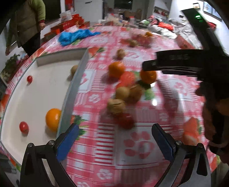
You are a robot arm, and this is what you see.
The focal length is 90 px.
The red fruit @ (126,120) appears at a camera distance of 11.9 centimeters.
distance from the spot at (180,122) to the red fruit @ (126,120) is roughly 11.6 centimeters
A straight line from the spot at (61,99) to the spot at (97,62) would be 13.1 centimeters long.
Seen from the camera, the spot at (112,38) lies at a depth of 33.1 centimeters.
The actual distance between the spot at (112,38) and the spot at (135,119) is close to 36.1 centimeters.
